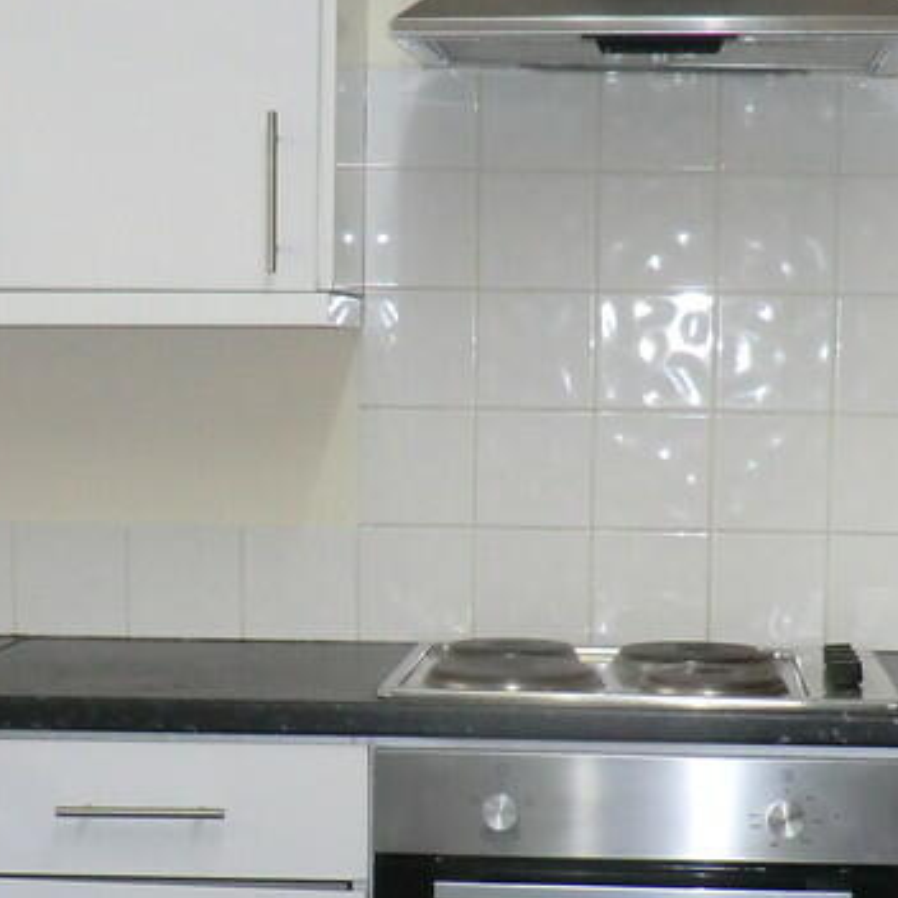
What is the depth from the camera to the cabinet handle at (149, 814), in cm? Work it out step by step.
Edges: (53, 813), (226, 814)
True size across the line of sight ~ 19.0 cm
Apparent size = sqrt((226 - 53)**2 + (814 - 813)**2) = 173 px
Focal length ~ 2560 px
Distance = focal length * true size / apparent size = 2560 * 19.0 / 173 = 281.2 cm
